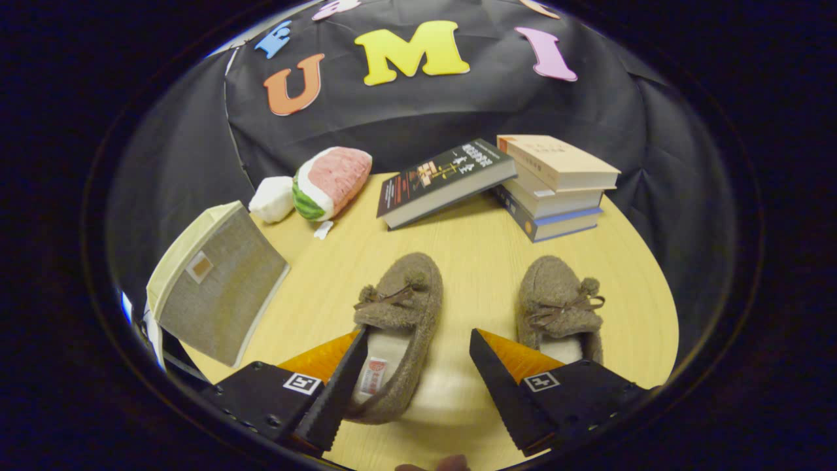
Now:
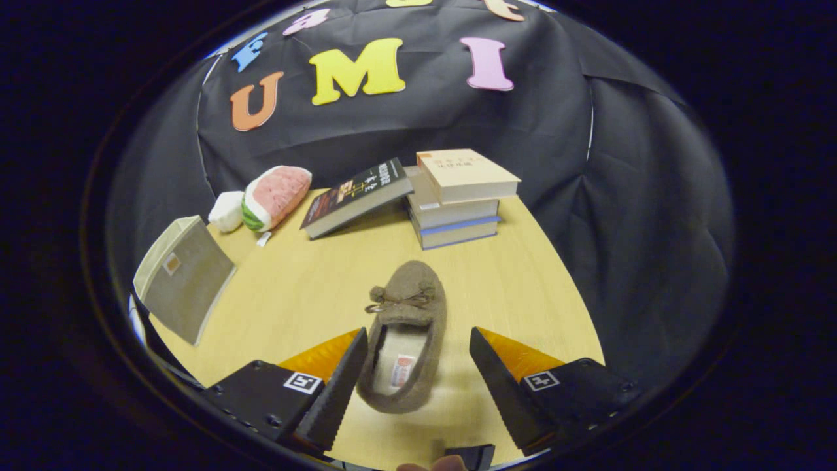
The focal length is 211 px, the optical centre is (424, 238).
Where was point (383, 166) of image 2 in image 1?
[468, 147]
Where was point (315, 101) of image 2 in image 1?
[368, 81]
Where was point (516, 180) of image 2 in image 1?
[615, 171]
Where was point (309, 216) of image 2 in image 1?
[386, 202]
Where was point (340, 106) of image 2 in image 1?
[397, 86]
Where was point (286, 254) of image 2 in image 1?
[358, 247]
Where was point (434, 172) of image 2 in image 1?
[537, 156]
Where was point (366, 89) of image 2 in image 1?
[426, 69]
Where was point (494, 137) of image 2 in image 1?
[563, 126]
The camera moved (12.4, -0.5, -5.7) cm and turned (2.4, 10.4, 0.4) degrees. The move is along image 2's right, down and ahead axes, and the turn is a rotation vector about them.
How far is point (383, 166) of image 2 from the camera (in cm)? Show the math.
In image 1: (468, 147)
Lens distortion: too large to triangulate
Depth ≈ 50.5 cm
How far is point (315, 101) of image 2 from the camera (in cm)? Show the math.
In image 1: (368, 81)
Lens distortion: too large to triangulate
Depth ≈ 53.0 cm
